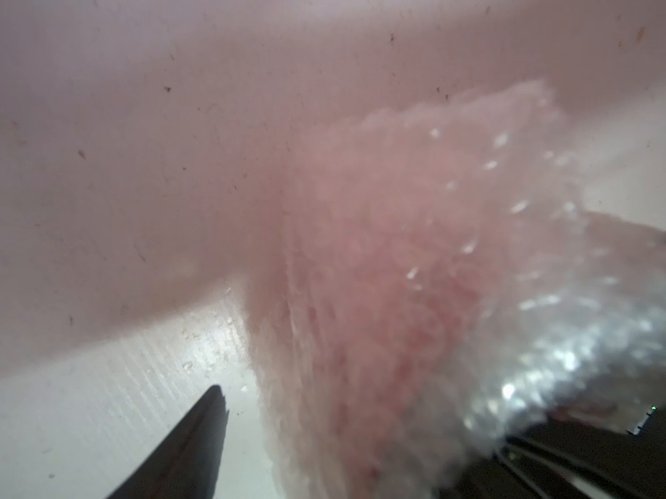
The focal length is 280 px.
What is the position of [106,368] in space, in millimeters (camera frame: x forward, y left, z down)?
(106, 91, 45)

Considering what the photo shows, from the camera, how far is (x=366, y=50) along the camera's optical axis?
11.4 cm

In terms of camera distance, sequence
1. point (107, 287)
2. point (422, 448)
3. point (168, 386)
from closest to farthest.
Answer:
1. point (422, 448)
2. point (107, 287)
3. point (168, 386)

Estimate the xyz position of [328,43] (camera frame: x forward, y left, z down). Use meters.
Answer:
(0.107, 0.002, -0.075)

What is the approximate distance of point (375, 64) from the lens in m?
0.117

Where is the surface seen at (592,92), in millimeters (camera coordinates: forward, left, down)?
(177, -154, -88)

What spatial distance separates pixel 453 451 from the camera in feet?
0.226

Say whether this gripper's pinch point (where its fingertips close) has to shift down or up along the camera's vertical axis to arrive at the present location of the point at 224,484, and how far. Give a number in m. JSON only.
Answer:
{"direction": "down", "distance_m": 0.068}

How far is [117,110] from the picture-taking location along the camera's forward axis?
0.282 feet

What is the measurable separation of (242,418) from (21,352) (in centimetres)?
9.3

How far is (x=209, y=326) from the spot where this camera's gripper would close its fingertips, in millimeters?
56

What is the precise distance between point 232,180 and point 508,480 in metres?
0.113

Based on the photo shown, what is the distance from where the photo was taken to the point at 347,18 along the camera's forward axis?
0.353ft

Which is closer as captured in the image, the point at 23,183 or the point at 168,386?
the point at 23,183

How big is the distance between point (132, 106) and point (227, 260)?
60mm

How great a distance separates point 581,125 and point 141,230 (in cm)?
24.5

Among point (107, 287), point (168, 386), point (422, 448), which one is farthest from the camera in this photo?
point (168, 386)

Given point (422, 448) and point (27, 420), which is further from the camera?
point (27, 420)

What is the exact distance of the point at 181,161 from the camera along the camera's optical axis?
0.097 m

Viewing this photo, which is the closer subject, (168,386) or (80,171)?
(80,171)

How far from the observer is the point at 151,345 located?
111mm

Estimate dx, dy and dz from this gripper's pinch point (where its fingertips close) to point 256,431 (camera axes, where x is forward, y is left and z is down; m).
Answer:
(0.050, 0.034, 0.040)

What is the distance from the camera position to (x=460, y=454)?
0.068 meters

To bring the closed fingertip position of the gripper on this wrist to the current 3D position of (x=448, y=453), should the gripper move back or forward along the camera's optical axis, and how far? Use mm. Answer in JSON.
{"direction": "back", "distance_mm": 26}

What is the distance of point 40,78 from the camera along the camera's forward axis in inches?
3.02

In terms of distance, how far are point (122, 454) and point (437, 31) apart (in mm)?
224

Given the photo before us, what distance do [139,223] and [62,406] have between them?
76 millimetres
